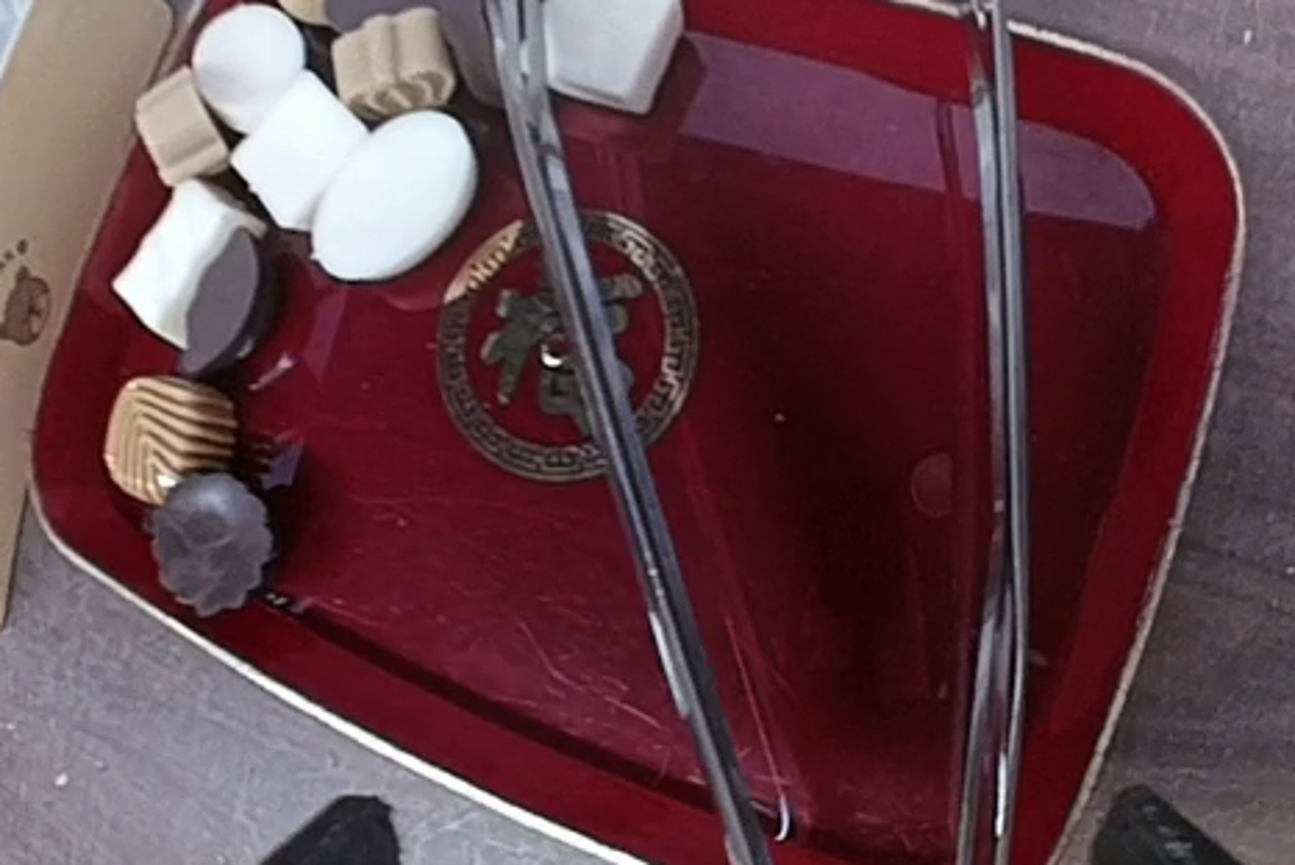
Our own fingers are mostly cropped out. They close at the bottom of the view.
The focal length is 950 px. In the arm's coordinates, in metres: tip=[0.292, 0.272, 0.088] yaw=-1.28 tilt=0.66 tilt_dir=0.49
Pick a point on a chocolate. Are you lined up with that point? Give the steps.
Chocolate: pixel (234, 307)
Going straight down, the gripper lands at: (805, 737)
Error right in the image ≈ -0.118 m
Error up in the image ≈ 0.086 m
Image right, in the arm's axes = (cos(yaw), sin(yaw)) = (cos(-1.28), sin(-1.28)) = (0.287, -0.958)
Image up, in the arm's axes = (-sin(yaw), cos(yaw)) = (0.958, 0.287)
Move = error right × image right + error up × image up = -0.118 × (0.287, -0.958) + 0.086 × (0.958, 0.287) = (0.049, 0.138) m
Goal = tip + move = (0.292, 0.272) + (0.049, 0.138) = (0.341, 0.410) m
Length of the move = √(0.049² + 0.138²) = 0.146 m
Lined up (within 0.02 m)? 0.146 ≥ 0.02, so no
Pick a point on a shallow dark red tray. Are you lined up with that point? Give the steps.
Shallow dark red tray: pixel (457, 613)
Going straight down, the gripper lands at: (805, 737)
Error right in the image ≈ -0.068 m
Error up in the image ≈ 0.024 m
Image right, in the arm's axes = (cos(yaw), sin(yaw)) = (cos(-1.28), sin(-1.28)) = (0.287, -0.958)
Image up, in the arm's axes = (-sin(yaw), cos(yaw)) = (0.958, 0.287)
Move = error right × image right + error up × image up = -0.068 × (0.287, -0.958) + 0.024 × (0.958, 0.287) = (0.003, 0.072) m
Goal = tip + move = (0.292, 0.272) + (0.003, 0.072) = (0.295, 0.344) m
Length of the move = √(0.003² + 0.072²) = 0.072 m
Lined up (within 0.02 m)? 0.072 ≥ 0.02, so no
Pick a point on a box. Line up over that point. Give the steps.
Box: pixel (56, 132)
Going straight down, the gripper lands at: (805, 737)
Error right in the image ≈ -0.173 m
Error up in the image ≈ 0.129 m
Image right, in the arm's axes = (cos(yaw), sin(yaw)) = (cos(-1.28), sin(-1.28)) = (0.287, -0.958)
Image up, in the arm's axes = (-sin(yaw), cos(yaw)) = (0.958, 0.287)
Move = error right × image right + error up × image up = -0.173 × (0.287, -0.958) + 0.129 × (0.958, 0.287) = (0.074, 0.203) m
Goal = tip + move = (0.292, 0.272) + (0.074, 0.203) = (0.366, 0.475) m
Length of the move = √(0.074² + 0.203²) = 0.216 m
Lined up already (within 0.02 m)? 0.216 ≥ 0.02, so no
